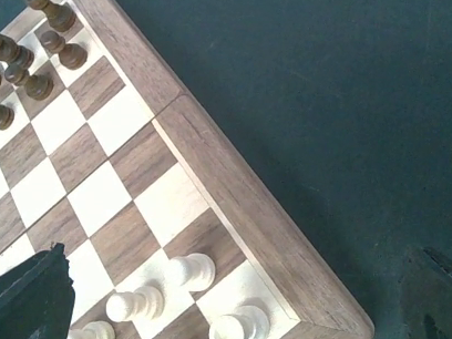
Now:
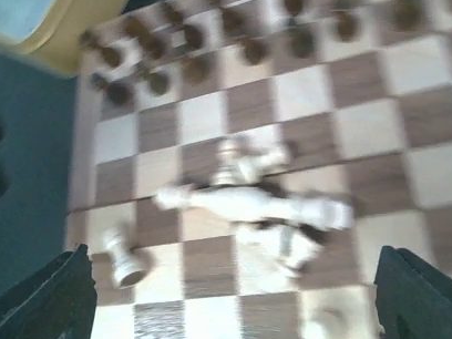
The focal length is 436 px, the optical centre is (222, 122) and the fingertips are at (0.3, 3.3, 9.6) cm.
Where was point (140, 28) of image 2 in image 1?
out of view
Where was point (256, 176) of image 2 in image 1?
out of view
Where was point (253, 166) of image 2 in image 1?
out of view
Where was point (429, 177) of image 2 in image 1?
[87, 208]
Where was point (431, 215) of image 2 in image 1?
[95, 238]
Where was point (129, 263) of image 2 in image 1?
out of view
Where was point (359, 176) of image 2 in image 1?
[39, 236]
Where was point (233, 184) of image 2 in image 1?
out of view
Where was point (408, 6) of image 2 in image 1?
[38, 79]
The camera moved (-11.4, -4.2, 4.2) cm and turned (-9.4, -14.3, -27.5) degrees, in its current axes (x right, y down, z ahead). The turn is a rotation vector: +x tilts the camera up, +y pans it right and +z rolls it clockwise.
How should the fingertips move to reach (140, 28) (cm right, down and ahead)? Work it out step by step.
Same point in image 1: out of view, so can't triangulate
Estimated depth: about 26.9 cm
Right of the camera = (x - centre x) * depth / focal length = (140 - 222) * 26.9 / 436 = -5.1 cm
Down from the camera = (y - centre y) * depth / focal length = (28 - 122) * 26.9 / 436 = -5.8 cm
Offset = (right, down, depth) - fingertips = (-5.1, -5.8, 26.9) - (0.3, 3.3, 9.6) = (-5.4, -9.1, 17.3) cm
Would the fingertips close on that exact spot? no
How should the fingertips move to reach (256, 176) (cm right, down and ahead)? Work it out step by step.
Same point in image 1: out of view, so can't triangulate
Estimated depth: about 22.4 cm
Right of the camera = (x - centre x) * depth / focal length = (256 - 222) * 22.4 / 436 = 1.7 cm
Down from the camera = (y - centre y) * depth / focal length = (176 - 122) * 22.4 / 436 = 2.8 cm
Offset = (right, down, depth) - fingertips = (1.7, 2.8, 22.4) - (0.3, 3.3, 9.6) = (1.4, -0.5, 12.8) cm
Would the fingertips close on that exact spot? no
